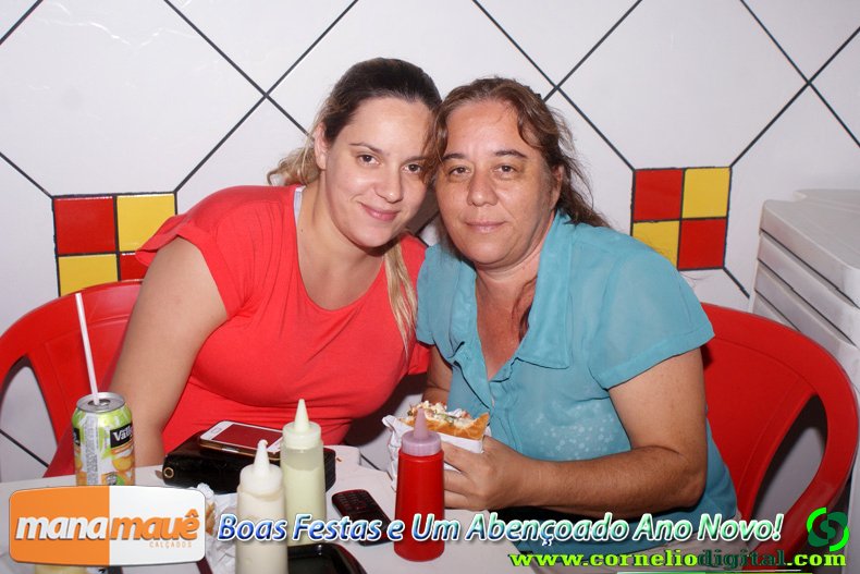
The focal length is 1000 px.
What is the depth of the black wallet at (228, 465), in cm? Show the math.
Edge pixels: (165, 458), (336, 478)
Physical size ≈ 20.5 cm
Apparent size = √((336 - 165)² + (478 - 458)²) = 172 px
Depth = focal length × physical size / apparent size = 1000 × 20.5 / 172 = 119.2 cm
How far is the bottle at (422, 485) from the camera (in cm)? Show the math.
Edge pixels: (420, 409), (419, 561)
Physical size ≈ 15.2 cm
Apparent size = √((420 - 419)² + (561 - 409)²) = 152 px
Depth = focal length × physical size / apparent size = 1000 × 15.2 / 152 = 100.0 cm
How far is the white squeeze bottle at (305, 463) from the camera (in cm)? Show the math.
Edge pixels: (300, 399), (305, 543)
Physical size ≈ 14.9 cm
Apparent size = √((305 - 300)² + (543 - 399)²) = 144 px
Depth = focal length × physical size / apparent size = 1000 × 14.9 / 144 = 103.5 cm
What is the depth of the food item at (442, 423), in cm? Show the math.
Edge pixels: (407, 413), (487, 428)
Physical size ≈ 9.7 cm
Apparent size = √((487 - 407)² + (428 - 413)²) = 81 px
Depth = focal length × physical size / apparent size = 1000 × 9.7 / 81 = 119.8 cm
